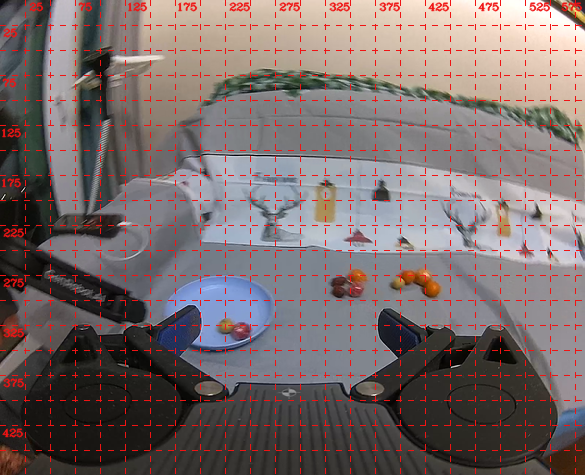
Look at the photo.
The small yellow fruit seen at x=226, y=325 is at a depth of 44.0 cm.
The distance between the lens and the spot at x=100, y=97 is 73.4 cm.
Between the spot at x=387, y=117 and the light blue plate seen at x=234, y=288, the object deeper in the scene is the spot at x=387, y=117.
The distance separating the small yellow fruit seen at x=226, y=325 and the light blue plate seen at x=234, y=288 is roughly 12.2 cm.
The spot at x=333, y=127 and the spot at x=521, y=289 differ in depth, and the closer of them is the spot at x=521, y=289.
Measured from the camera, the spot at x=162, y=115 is 102.4 cm away.
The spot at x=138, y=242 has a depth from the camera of 49.1 cm.
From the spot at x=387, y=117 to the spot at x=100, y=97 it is 103.2 cm.
